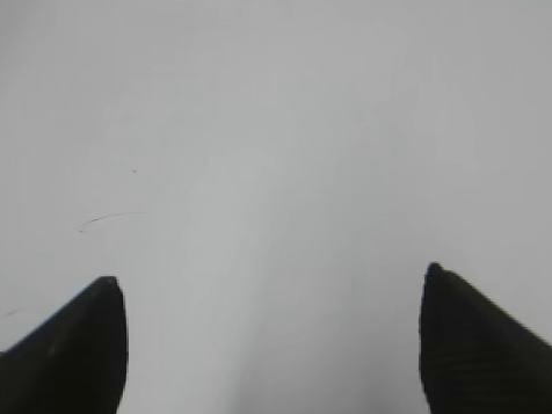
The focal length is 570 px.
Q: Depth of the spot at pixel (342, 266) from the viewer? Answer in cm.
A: 37.7 centimetres
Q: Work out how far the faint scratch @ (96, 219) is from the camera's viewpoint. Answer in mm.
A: 388 millimetres
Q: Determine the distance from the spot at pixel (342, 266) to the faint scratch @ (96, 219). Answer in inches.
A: 6.6 inches
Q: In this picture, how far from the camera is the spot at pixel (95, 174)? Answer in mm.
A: 407 millimetres
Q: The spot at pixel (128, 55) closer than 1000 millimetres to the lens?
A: yep
